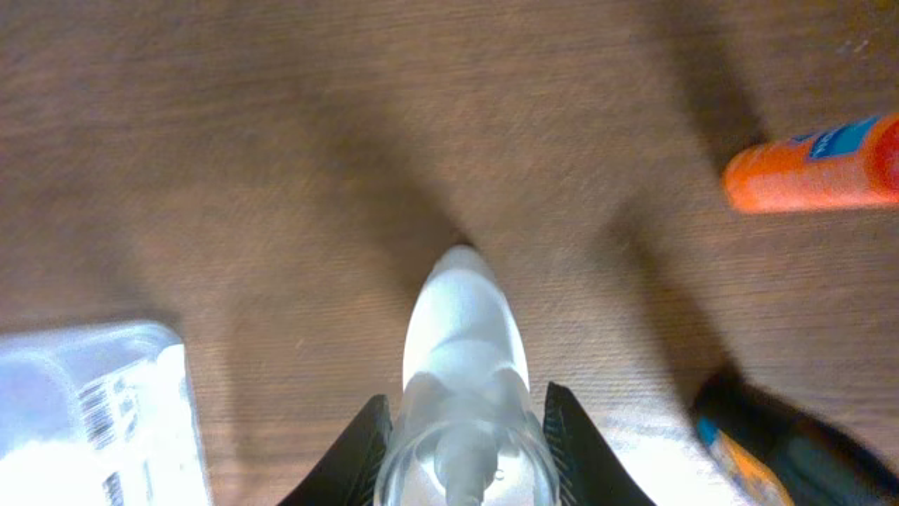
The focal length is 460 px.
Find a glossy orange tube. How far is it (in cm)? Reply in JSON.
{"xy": [829, 169], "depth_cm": 14.5}
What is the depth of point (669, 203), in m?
0.204
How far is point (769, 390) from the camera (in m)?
0.208
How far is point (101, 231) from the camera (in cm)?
21.3
